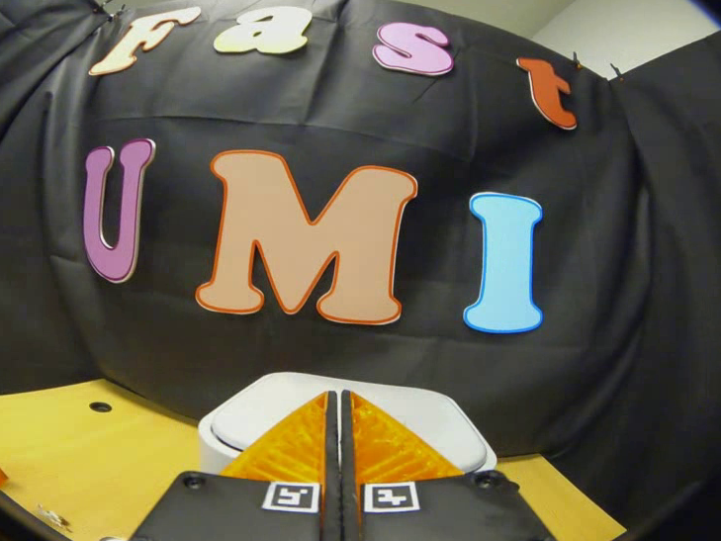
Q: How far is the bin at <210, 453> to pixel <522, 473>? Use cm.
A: About 67.7 cm
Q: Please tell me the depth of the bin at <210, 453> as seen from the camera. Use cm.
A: About 14.7 cm
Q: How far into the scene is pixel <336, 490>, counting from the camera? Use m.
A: About 0.073 m
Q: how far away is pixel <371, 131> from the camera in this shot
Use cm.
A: About 51.0 cm
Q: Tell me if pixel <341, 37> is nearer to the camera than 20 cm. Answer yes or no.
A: No
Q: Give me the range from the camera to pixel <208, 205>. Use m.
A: About 0.476 m
